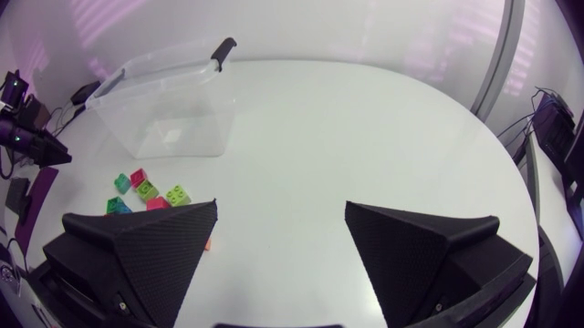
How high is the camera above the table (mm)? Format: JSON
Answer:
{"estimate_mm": 277}
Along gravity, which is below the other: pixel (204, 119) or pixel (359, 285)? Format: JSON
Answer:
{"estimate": "pixel (359, 285)"}
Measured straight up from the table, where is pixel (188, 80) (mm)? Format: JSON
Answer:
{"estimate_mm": 173}
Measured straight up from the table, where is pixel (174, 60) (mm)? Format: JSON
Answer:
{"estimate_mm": 149}
